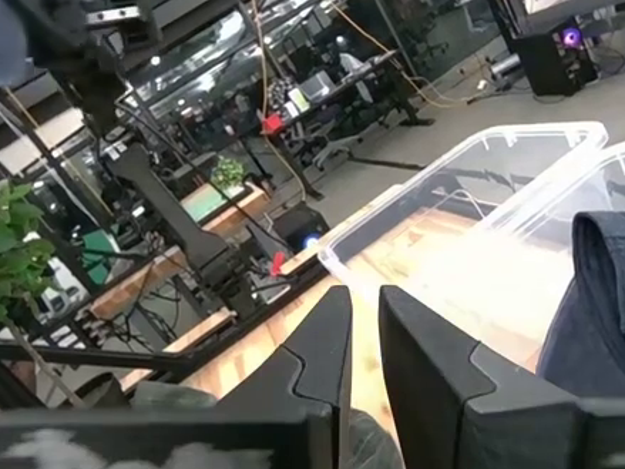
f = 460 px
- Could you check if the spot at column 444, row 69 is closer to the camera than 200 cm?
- No
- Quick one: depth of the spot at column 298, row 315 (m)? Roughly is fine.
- Roughly 0.74 m.
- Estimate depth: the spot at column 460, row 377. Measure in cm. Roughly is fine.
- 6 cm, roughly.
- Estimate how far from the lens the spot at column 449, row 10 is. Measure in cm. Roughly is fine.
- About 458 cm.
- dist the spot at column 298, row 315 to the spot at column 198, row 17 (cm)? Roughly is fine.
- It comes to 437 cm.
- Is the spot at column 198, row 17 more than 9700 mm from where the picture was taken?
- No
